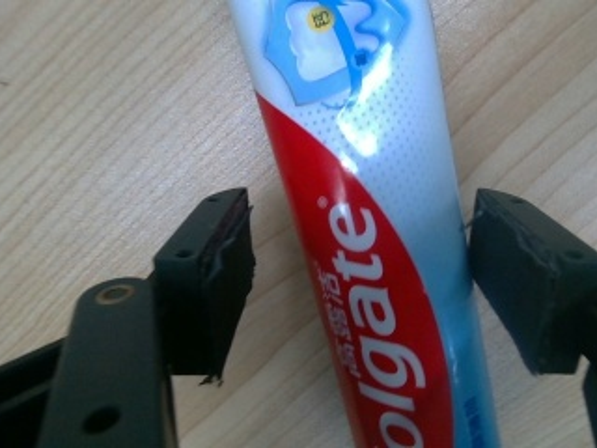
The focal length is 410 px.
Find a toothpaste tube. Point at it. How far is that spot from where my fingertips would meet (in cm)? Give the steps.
Where the fingertips would meet: pixel (372, 231), depth ≈ 11.2 cm
Toothpaste tube: pixel (342, 56), depth ≈ 8.0 cm
Forward = object depth - fingertip depth = 8.0 - 11.2 = -3.2 cm
Right of the fingertips ≈ -0.9 cm
Down from the fingertips ≈ -3.5 cm
Distance = √(forward² + right² + down²) = √((-3.2)² + (-0.9)² + (-3.5)²) = 4.8 cm
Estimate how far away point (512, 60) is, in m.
0.11
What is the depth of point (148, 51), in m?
0.11
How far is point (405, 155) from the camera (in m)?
0.08
